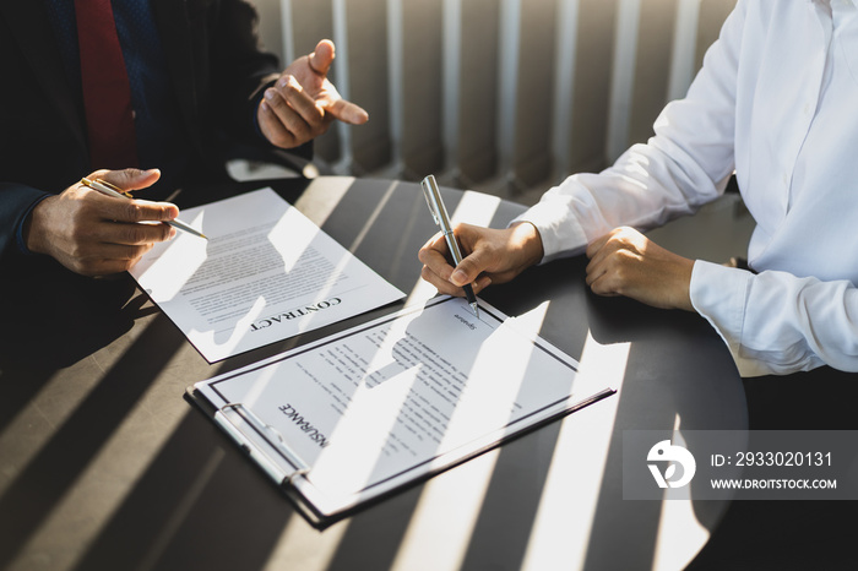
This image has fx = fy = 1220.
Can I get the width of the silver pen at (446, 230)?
0.9 cm

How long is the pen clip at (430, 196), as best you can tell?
4.4 cm

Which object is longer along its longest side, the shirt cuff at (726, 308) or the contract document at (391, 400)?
the contract document

